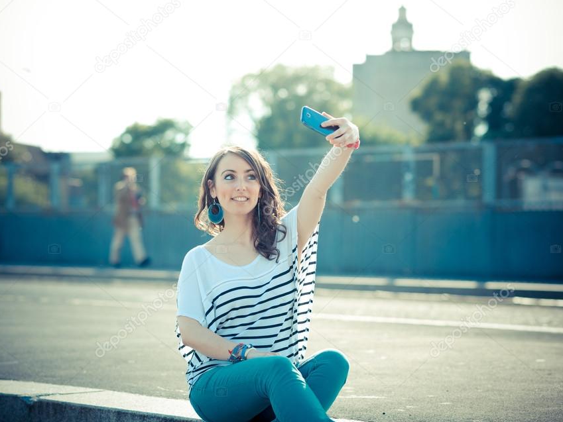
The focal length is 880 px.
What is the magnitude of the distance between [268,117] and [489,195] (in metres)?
51.3

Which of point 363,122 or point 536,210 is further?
point 363,122

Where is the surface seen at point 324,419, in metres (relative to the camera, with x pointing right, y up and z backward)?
(0.15, -0.75, -3.14)

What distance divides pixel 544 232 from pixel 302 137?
48787 mm

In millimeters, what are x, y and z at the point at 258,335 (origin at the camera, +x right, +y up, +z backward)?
(-98, -523, -3681)

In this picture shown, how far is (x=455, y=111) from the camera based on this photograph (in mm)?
53171

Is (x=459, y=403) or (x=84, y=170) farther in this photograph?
(x=84, y=170)

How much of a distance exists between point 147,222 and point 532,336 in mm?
12974

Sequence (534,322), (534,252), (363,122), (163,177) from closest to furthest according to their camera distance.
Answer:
1. (534,322)
2. (534,252)
3. (163,177)
4. (363,122)

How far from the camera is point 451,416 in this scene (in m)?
4.63

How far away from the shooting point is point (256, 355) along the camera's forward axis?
349cm

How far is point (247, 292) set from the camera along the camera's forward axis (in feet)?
12.1

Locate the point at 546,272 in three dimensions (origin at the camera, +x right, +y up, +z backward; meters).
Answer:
(4.60, -1.07, -15.33)

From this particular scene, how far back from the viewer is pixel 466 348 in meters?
7.53

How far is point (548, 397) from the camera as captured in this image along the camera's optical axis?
207 inches

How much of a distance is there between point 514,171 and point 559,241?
144cm

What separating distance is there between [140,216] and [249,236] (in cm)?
1485

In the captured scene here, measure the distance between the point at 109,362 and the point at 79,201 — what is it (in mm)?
14710

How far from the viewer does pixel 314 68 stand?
69.8 m

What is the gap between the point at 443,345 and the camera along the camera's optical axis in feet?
25.1

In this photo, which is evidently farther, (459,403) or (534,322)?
(534,322)

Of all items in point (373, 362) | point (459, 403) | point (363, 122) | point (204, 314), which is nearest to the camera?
point (204, 314)

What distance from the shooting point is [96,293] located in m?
13.9
